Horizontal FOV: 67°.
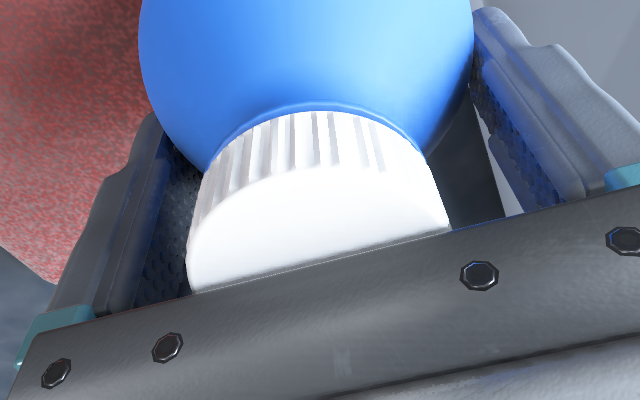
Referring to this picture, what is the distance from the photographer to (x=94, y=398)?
0.07 m

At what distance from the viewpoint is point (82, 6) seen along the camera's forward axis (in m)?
0.22

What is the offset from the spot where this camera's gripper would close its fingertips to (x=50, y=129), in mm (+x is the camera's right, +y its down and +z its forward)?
(-147, -8, 113)

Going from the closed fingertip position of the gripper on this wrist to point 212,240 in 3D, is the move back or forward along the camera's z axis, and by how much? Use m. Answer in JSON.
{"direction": "back", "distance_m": 0.082}

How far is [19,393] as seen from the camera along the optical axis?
0.07 metres

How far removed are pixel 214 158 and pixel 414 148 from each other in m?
0.03

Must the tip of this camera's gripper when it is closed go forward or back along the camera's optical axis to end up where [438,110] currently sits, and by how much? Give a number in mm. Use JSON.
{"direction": "back", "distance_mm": 40}

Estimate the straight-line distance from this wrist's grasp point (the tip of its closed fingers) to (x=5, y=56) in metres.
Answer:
0.18

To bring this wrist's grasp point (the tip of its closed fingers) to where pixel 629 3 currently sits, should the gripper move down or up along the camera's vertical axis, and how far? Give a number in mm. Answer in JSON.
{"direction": "up", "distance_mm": 80}

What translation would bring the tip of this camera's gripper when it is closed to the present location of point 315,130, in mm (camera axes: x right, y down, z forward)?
(-2, 20, -81)

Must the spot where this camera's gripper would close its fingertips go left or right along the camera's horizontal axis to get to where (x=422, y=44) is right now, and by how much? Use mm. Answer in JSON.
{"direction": "right", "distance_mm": 20}

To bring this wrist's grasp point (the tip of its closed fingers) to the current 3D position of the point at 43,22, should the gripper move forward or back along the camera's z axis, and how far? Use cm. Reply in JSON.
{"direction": "forward", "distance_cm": 7.6}

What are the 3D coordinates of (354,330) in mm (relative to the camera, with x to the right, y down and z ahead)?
(4, 16, 61)

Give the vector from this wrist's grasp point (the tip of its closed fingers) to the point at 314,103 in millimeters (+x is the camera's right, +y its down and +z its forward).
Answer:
(-2, 15, -75)

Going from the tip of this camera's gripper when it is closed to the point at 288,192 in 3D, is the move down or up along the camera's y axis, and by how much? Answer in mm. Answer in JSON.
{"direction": "down", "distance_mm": 30}

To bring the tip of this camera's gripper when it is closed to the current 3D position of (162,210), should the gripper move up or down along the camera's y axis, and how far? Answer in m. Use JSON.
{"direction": "down", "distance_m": 0.033}

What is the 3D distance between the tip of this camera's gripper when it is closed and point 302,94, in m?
0.07

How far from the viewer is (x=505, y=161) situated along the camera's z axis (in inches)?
4.76

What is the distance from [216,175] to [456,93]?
0.233 feet

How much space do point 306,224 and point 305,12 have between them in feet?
0.15
